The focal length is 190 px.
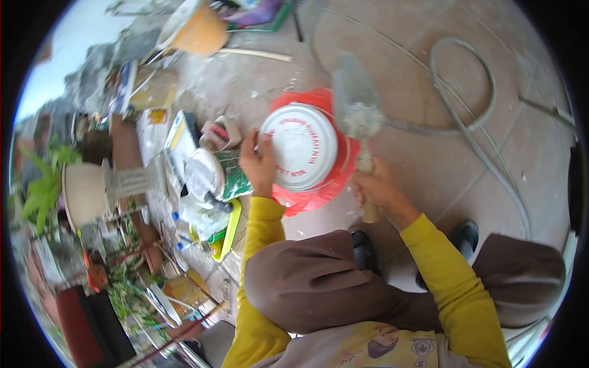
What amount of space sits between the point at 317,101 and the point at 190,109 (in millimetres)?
756

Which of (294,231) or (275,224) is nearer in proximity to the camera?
(275,224)

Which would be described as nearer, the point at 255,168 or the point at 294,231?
the point at 255,168

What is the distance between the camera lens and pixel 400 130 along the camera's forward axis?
42.9cm

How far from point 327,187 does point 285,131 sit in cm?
15.7

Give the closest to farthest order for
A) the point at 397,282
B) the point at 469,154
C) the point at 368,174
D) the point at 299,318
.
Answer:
the point at 299,318 < the point at 368,174 < the point at 469,154 < the point at 397,282

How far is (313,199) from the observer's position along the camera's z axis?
1.458 ft

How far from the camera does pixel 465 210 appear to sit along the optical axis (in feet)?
1.227

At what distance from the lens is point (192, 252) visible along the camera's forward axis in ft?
3.520

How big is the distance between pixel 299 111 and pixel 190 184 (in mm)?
421

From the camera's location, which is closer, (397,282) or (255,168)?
(255,168)

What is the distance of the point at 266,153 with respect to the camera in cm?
38.2

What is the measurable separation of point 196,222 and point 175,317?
2.659ft

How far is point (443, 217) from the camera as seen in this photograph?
412 mm

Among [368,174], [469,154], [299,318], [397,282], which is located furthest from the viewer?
[397,282]

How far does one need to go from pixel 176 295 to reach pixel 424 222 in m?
1.284

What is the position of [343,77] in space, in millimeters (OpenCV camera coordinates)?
(87, -204, 287)

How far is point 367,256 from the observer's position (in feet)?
1.560

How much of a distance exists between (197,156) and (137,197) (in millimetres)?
1313

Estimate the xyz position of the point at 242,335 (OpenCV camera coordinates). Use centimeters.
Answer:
(-8.2, 23.0, 22.3)

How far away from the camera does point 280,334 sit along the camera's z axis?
239mm

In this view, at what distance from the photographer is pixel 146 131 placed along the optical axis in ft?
3.626

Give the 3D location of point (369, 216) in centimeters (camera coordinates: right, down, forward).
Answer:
(13.7, 4.8, 32.4)
